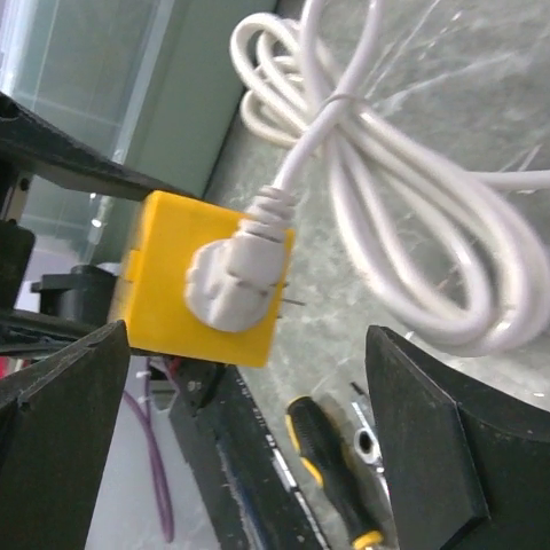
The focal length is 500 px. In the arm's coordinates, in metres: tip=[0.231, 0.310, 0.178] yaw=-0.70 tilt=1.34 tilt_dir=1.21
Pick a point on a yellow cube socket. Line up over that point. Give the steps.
Yellow cube socket: at (182, 222)
Spot straight below the gripper: (536, 368)
Offset right in the picture ≈ -0.034 m
Offset up in the picture ≈ 0.046 m
Picture right, in the arm's axes = (cos(yaw), sin(yaw)) = (cos(-0.70), sin(-0.70)) = (0.765, -0.644)
Picture up, in the arm's axes = (-sin(yaw), cos(yaw)) = (0.644, 0.765)
Move = offset right × picture right + offset up × picture up = -0.034 × (0.765, -0.644) + 0.046 × (0.644, 0.765) = (0.004, 0.057) m
Target = tip + move = (0.231, 0.310) + (0.004, 0.057) = (0.235, 0.367) m
Distance to move = √(0.004² + 0.057²) = 0.057 m
Lined up to begin with (within 0.02 m)? 0.057 ≥ 0.02, so no
